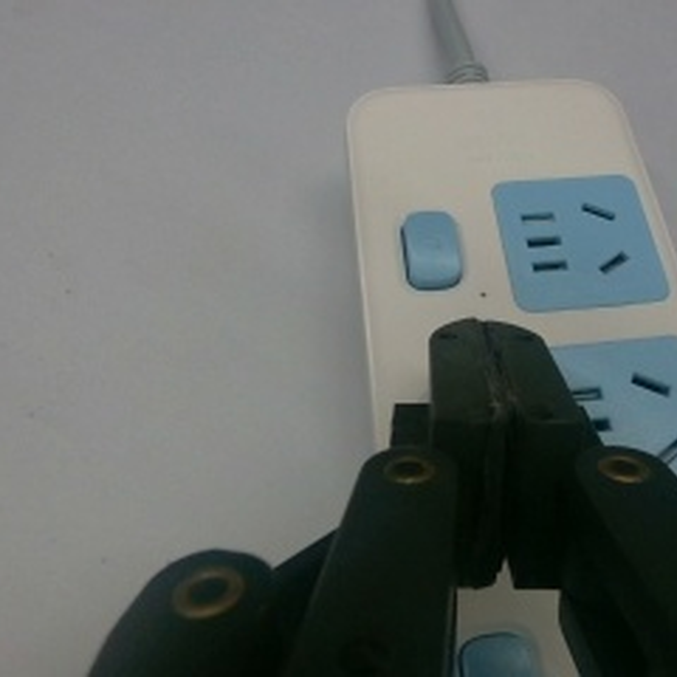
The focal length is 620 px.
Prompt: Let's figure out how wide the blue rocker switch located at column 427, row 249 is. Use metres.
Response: 0.012 m

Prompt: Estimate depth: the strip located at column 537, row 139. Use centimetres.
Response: 14.8 cm

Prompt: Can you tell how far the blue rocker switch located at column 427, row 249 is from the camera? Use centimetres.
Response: 13.0 cm

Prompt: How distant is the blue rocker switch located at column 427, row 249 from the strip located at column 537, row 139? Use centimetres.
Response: 4.4 cm

